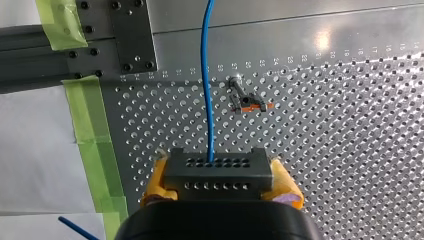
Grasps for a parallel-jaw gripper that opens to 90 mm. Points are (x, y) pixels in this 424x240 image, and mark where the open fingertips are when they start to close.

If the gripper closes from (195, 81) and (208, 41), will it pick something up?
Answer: Yes

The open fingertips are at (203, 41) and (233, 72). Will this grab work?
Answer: No

